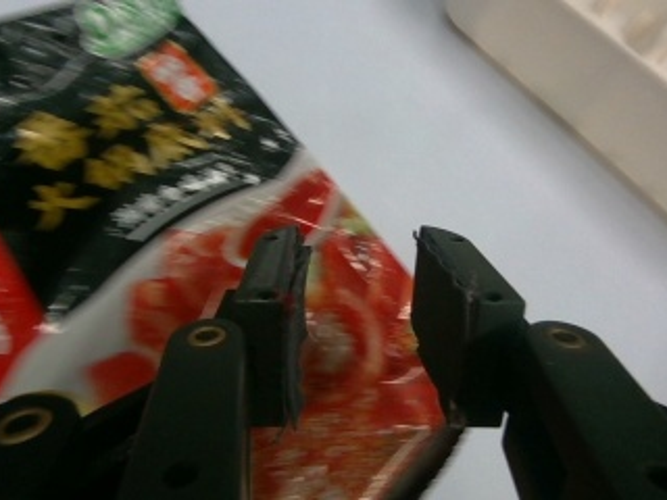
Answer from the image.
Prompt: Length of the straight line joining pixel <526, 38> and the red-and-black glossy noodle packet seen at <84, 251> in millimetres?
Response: ~228 millimetres

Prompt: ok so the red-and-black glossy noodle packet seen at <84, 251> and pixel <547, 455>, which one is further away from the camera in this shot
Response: The red-and-black glossy noodle packet seen at <84, 251>

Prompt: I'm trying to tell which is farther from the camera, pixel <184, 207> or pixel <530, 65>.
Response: Pixel <530, 65>

